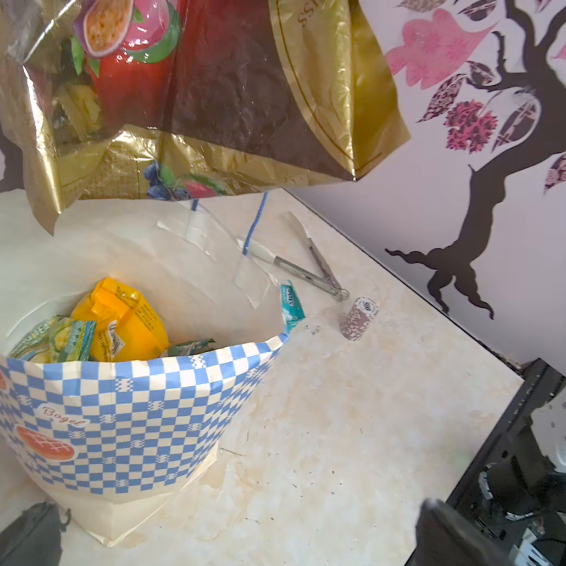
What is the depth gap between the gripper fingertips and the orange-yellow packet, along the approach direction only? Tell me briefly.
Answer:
13.6 inches in the pointing direction.
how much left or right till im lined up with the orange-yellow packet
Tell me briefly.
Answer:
Roughly 5.4 inches left.
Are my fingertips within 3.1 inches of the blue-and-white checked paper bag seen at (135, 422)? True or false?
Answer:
false
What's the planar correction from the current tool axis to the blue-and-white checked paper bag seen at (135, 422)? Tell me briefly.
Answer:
Move 2.8 inches left and 3.9 inches down.
